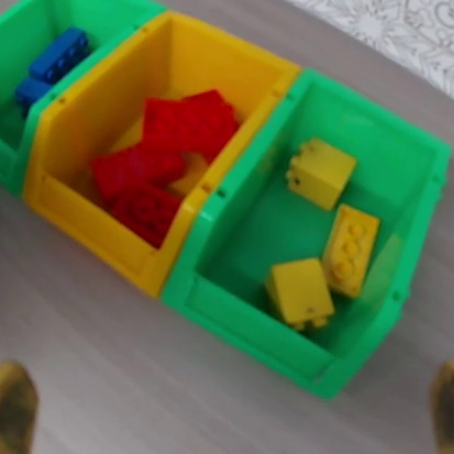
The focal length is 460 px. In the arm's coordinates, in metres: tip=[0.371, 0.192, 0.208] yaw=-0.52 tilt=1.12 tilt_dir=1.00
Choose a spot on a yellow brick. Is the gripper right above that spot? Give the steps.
Yellow brick: pixel (345, 258)
Spot straight below the gripper: (216, 439)
Gap right in the picture ≈ 0.088 m
Gap up in the picture ≈ 0.122 m
Picture right, in the arm's axes = (cos(yaw), sin(yaw)) = (cos(-0.52), sin(-0.52)) = (0.868, -0.497)
Picture up, in the arm's axes = (-sin(yaw), cos(yaw)) = (0.497, 0.868)
Move = gap right · picture right + gap up · picture up = 0.088 · (0.868, -0.497) + 0.122 · (0.497, 0.868) = (0.137, 0.062) m
New position = tip + move = (0.371, 0.192) + (0.137, 0.062) = (0.508, 0.254) m
Length of the move = √(0.137² + 0.062²) = 0.150 m
Lined up (within 0.02 m)? 0.150 ≥ 0.02, so no
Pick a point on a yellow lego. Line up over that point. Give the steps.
Yellow lego: pixel (320, 170)
Spot straight below the gripper: (216, 439)
Gap right in the picture ≈ 0.070 m
Gap up in the picture ≈ 0.181 m
Picture right, in the arm's axes = (cos(yaw), sin(yaw)) = (cos(-0.52), sin(-0.52)) = (0.868, -0.497)
Picture up, in the arm's axes = (-sin(yaw), cos(yaw)) = (0.497, 0.868)
Move = gap right · picture right + gap up · picture up = 0.070 · (0.868, -0.497) + 0.181 · (0.497, 0.868) = (0.151, 0.122) m
New position = tip + move = (0.371, 0.192) + (0.151, 0.122) = (0.522, 0.314) m
Length of the move = √(0.151² + 0.122²) = 0.194 m
Lined up already (within 0.02 m)? 0.194 ≥ 0.02, so no
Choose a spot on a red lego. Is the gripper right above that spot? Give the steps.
Red lego: pixel (146, 208)
Spot straight below the gripper: (216, 439)
Gap right in the picture ≈ -0.050 m
Gap up in the picture ≈ 0.150 m
Picture right, in the arm's axes = (cos(yaw), sin(yaw)) = (cos(-0.52), sin(-0.52)) = (0.868, -0.497)
Picture up, in the arm's axes = (-sin(yaw), cos(yaw)) = (0.497, 0.868)
Move = gap right · picture right + gap up · picture up = -0.050 · (0.868, -0.497) + 0.150 · (0.497, 0.868) = (0.031, 0.155) m
New position = tip + move = (0.371, 0.192) + (0.031, 0.155) = (0.402, 0.347) m
Length of the move = √(0.031² + 0.155²) = 0.158 m
Lined up (within 0.02 m)? 0.158 ≥ 0.02, so no
